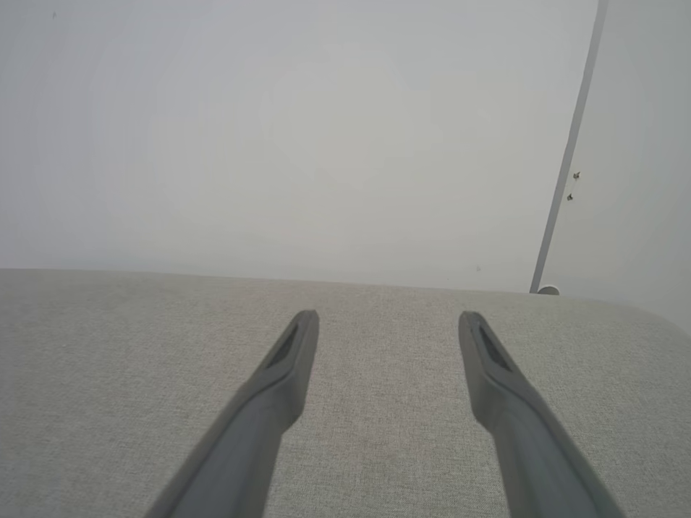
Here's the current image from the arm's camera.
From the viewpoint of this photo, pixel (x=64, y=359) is 33.9 centimeters away.
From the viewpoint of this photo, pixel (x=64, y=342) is 36.2 centimeters away.
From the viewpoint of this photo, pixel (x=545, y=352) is 32.4 centimeters away.
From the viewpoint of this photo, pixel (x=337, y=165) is 59.7 centimeters away.
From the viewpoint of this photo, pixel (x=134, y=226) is 70.5 centimeters away.
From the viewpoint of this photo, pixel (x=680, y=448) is 22.3 centimeters away.
